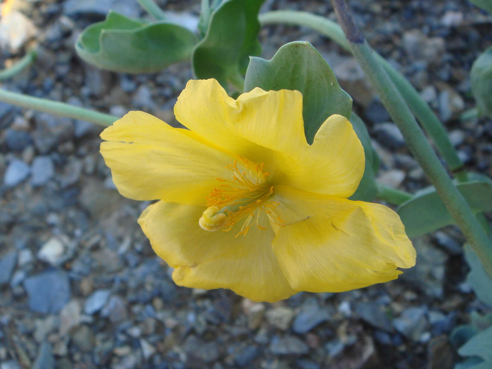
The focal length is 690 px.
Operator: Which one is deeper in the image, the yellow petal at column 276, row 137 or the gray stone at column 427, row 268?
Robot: the gray stone
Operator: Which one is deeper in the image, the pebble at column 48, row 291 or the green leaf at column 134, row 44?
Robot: the pebble
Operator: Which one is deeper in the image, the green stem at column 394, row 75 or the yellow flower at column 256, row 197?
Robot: the green stem
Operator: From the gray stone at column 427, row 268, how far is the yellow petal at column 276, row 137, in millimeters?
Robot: roughly 101 millimeters
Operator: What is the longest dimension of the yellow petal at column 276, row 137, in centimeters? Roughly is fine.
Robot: roughly 4 centimeters
